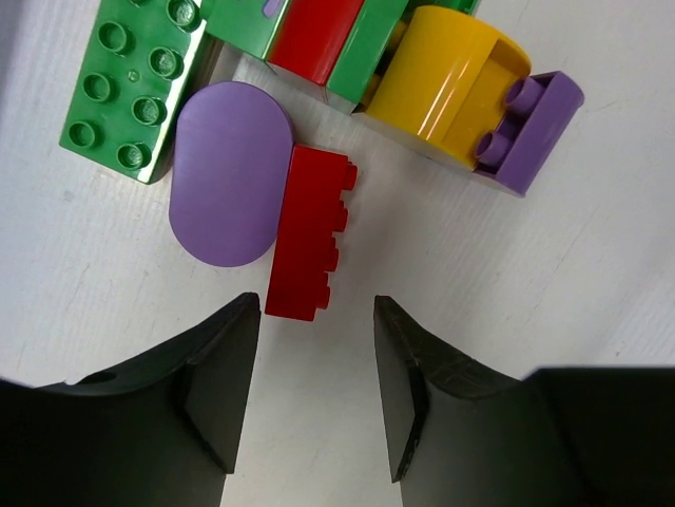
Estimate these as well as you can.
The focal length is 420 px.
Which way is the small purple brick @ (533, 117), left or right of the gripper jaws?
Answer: right
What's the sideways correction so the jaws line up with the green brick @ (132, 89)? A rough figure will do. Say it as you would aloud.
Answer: fifty-nine millimetres to the left
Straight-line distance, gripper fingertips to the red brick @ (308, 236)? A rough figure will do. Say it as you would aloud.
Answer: twenty-five millimetres
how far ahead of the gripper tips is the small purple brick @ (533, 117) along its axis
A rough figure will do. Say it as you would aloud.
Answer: eighteen millimetres
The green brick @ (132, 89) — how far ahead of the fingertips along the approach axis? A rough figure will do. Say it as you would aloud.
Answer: forty-four millimetres
